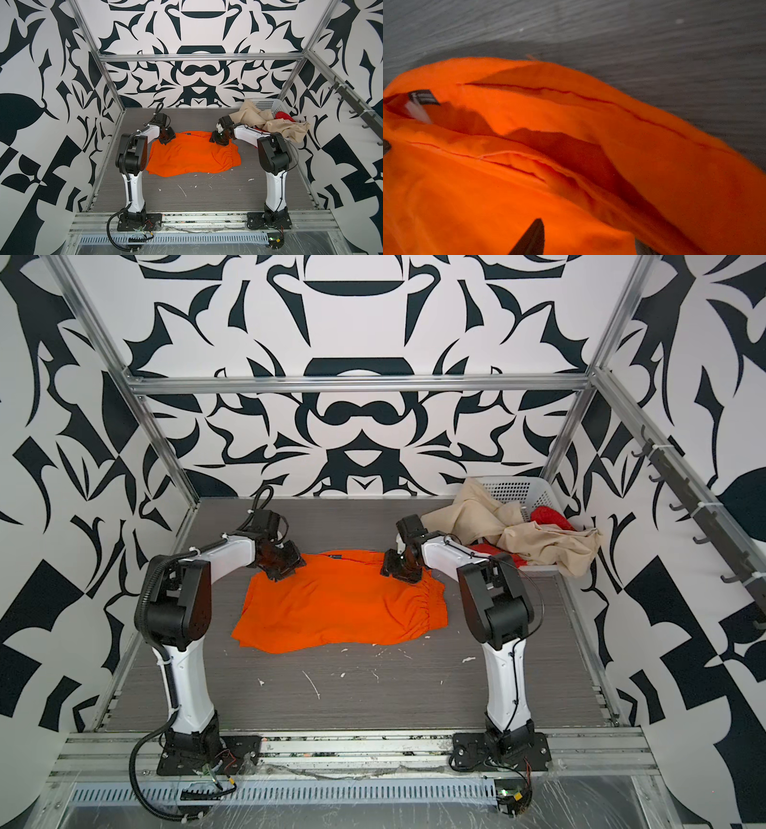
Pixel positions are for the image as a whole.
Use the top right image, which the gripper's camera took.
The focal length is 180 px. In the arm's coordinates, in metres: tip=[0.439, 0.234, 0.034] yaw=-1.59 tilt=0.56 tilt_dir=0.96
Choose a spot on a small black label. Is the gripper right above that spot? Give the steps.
Small black label: at (424, 97)
Spot straight below the gripper: (593, 221)
Gap right in the picture: about -0.156 m
Gap up in the picture: about 0.065 m
Picture right, in the arm's axes = (cos(yaw), sin(yaw)) = (cos(-1.59), sin(-1.59)) = (-0.019, -1.000)
Picture up, in the arm's axes = (-sin(yaw), cos(yaw)) = (1.000, -0.019)
Move = gap right * picture right + gap up * picture up = -0.156 * (-0.019, -1.000) + 0.065 * (1.000, -0.019) = (0.068, 0.155) m
Target = tip + move = (0.439, 0.234) + (0.068, 0.155) = (0.507, 0.389) m
Length of the move = sqrt(0.068^2 + 0.155^2) = 0.169 m
Lined up (within 0.02 m)? 0.169 >= 0.02, so no
